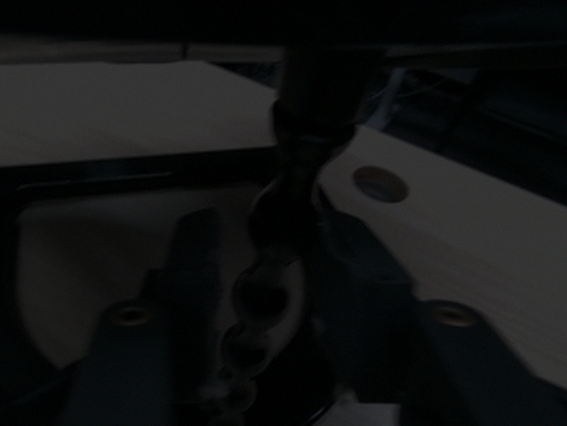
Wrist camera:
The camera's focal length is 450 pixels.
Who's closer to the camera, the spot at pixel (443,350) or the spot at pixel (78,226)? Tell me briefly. The spot at pixel (443,350) is nearer the lens.
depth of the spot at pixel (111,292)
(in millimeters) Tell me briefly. About 264 millimeters from the camera.
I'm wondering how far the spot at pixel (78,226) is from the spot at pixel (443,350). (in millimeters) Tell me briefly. Straight line: 283 millimeters.
